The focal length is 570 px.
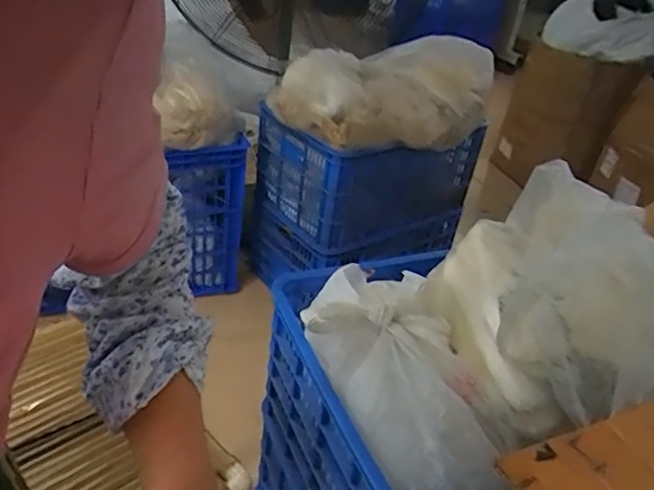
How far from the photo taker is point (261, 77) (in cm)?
181.1

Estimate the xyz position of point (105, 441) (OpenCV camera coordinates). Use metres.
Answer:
(-0.263, 0.233, 0.661)

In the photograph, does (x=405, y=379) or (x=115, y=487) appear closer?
(x=115, y=487)

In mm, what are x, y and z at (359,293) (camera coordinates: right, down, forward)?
(44, 68, 809)

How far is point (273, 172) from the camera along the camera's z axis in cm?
162.6

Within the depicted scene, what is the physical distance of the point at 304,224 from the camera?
157.5 centimetres

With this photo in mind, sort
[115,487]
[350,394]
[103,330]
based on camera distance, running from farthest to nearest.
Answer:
[350,394] → [115,487] → [103,330]

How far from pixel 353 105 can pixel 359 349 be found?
2.236ft

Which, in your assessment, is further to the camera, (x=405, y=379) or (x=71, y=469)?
(x=405, y=379)

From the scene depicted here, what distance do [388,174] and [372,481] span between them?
35.95 inches

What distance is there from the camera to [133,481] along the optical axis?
0.638 meters

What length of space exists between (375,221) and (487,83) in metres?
0.452

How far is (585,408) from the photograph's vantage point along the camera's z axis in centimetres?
65.0

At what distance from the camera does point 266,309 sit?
1.807 meters

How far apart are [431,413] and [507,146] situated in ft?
6.847

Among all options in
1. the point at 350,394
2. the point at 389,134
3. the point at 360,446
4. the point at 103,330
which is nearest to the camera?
the point at 103,330

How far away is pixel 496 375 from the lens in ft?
2.454

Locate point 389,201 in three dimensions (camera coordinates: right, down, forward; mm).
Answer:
(164, -117, 1540)

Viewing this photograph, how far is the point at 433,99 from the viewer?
1475 millimetres

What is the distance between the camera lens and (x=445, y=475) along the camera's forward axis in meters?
0.685

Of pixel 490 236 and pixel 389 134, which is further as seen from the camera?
pixel 389 134

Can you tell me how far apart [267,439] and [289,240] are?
71.1 cm

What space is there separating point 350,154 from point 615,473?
94.3cm
